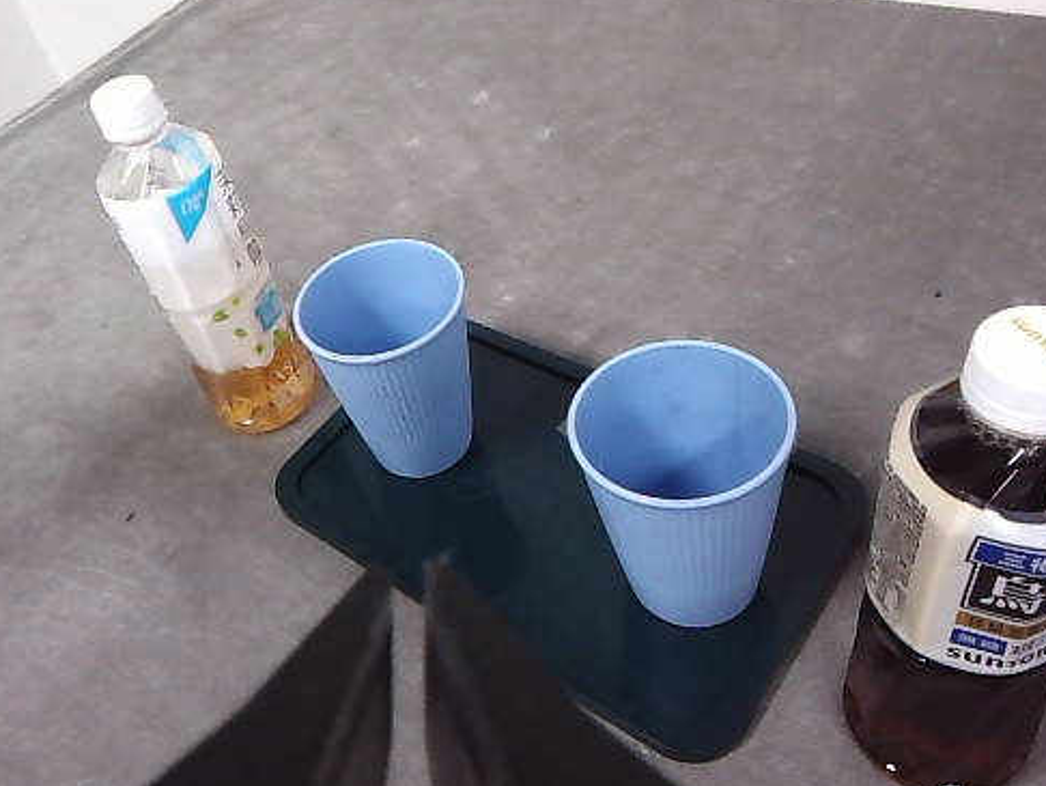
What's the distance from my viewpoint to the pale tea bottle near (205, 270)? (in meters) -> About 0.486 m.
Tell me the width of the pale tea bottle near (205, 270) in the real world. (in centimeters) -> roughly 5.7 cm
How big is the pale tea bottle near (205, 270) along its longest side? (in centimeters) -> around 20.9 cm
